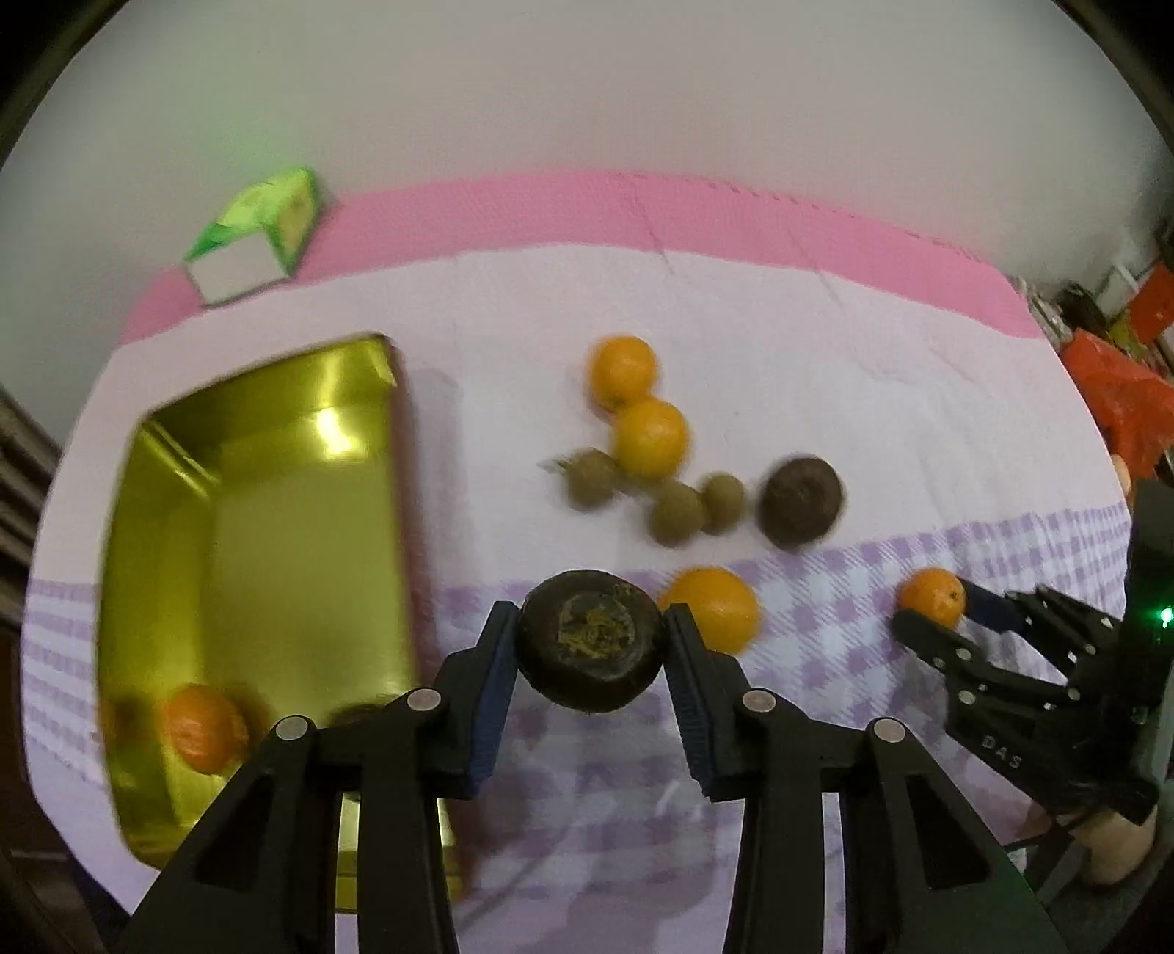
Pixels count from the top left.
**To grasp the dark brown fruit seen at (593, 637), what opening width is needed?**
roughly 1.5 in

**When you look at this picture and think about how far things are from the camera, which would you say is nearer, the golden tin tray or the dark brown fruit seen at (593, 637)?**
the dark brown fruit

